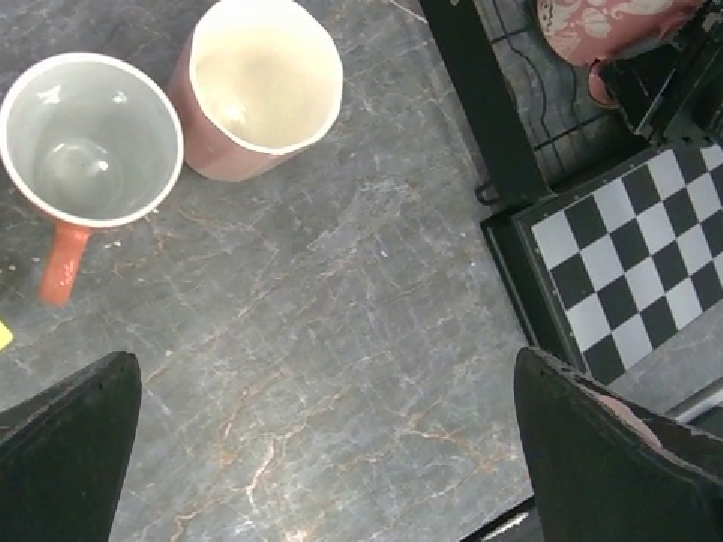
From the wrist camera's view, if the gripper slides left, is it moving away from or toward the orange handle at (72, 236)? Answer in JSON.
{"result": "toward"}
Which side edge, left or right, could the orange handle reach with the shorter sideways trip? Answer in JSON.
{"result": "left"}
